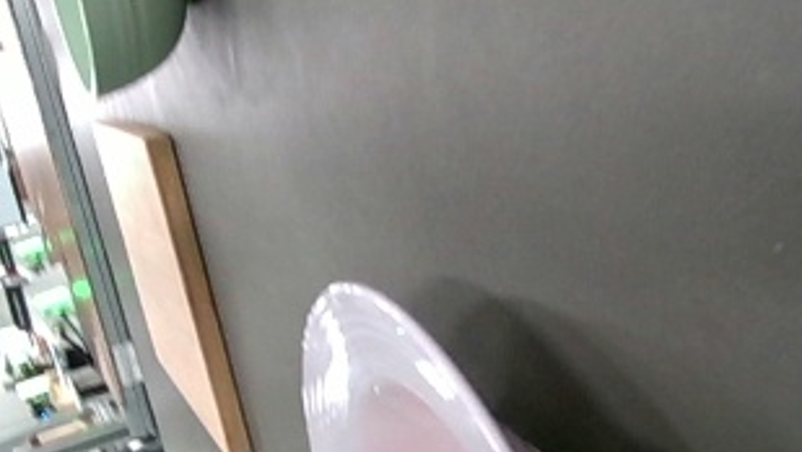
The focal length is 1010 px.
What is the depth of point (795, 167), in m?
0.162
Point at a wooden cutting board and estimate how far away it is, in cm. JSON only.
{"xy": [138, 154], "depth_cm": 66.8}
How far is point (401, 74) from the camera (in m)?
0.290
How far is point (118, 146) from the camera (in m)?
0.759
